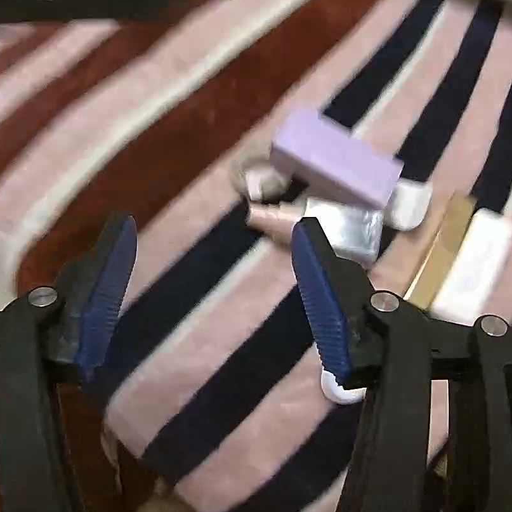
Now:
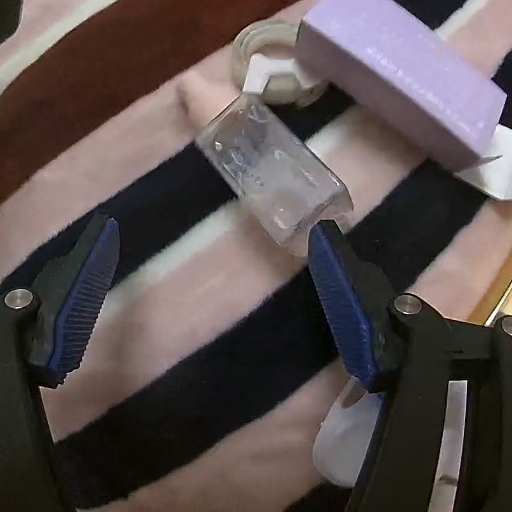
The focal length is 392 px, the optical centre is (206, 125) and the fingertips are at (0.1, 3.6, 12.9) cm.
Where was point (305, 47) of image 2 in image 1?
[276, 159]
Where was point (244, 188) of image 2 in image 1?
[254, 248]
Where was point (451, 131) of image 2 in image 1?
[363, 198]
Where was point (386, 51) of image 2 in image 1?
[322, 154]
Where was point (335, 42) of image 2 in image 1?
[292, 155]
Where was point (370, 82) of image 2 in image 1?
[315, 175]
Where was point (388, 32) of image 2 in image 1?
[323, 141]
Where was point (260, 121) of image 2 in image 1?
[259, 211]
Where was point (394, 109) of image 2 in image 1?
[331, 188]
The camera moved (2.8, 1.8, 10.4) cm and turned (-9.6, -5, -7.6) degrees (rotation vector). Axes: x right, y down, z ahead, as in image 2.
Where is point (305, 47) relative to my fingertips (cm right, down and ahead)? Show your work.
Same point in image 1: (276, 159)
Lens distortion: small
Without the rotation = (276, 159) rotated by (9.6, 5, 7.6) degrees = (311, 105)
Disparity in y = 105 − 47 = 58 px
Pixels from centre = 105 − 125 = -20 px
Depth = (focal length × move down − pixels from centre × move ahead) / disparity = (392 × 1.8 − (-20) × 10.4) / 58 = (705.6 − (-208)) / 58 = 913.6 / 58 = 15.8 cm
Right of the camera ≈ 4.1 cm
Down from the camera ≈ -3.3 cm
From the fingertips = (right, down, depth) − fingertips = (4.1, -3.3, 15.8) − (0.1, 3.6, 12.9) = (4.0, -6.9, 2.9) cm
Between the fingers? no
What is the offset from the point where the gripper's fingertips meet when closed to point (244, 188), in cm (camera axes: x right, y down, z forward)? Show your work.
Same point in image 1: (254, 248)
Lens distortion: small
Without the rotation = (254, 248) rotated by (9.6, 5, 7.6) degrees = (275, 187)
Disparity in x = 275 − 244 = 31 px
Pixels from centre = 275 − 206 = 69 px
Depth = (focal length × move right − pixels from centre × move ahead) / disparity = (392 × 2.8 − 69 × 10.4) / 31 = (1097.6 − 717.6) / 31 = 380 / 31 = 12.3 cm
Right of the camera = (x − centre x) × depth / focal length = (244 − 206) × 12.3 / 392 = 1.2 cm
Down from the camera = (y − centre y) × depth / focal length = (188 − 125) × 12.3 / 392 = 2.0 cm
From the fingertips = (right, down, depth) − fingertips = (1.2, 2.0, 12.3) − (0.1, 3.6, 12.9) = (1.1, -1.6, -0.6) cm
Between the fingers? maybe
